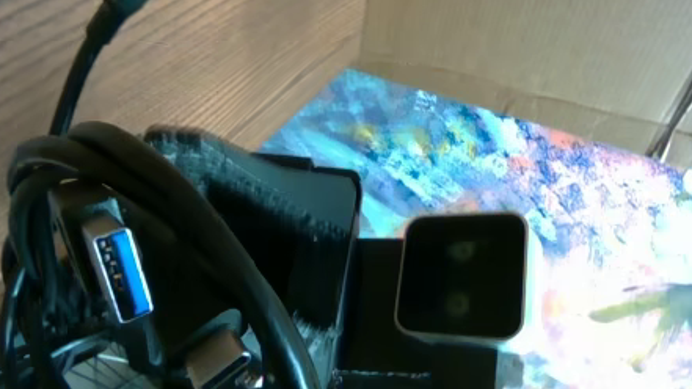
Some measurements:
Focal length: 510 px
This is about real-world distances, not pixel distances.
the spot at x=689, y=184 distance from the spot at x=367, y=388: 26.8 in
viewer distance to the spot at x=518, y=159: 32.2 in
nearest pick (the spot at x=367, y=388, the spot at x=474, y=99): the spot at x=367, y=388
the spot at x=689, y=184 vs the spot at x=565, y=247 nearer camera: the spot at x=689, y=184
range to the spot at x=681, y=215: 29.9 in
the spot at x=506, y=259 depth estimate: 6.5 in
